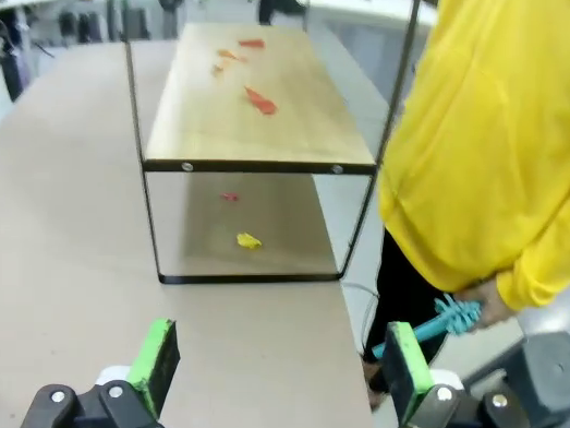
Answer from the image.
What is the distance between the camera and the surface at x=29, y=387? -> 29.3 cm
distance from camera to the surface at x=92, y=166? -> 54.7 cm
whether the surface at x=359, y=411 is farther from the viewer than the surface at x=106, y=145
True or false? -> false
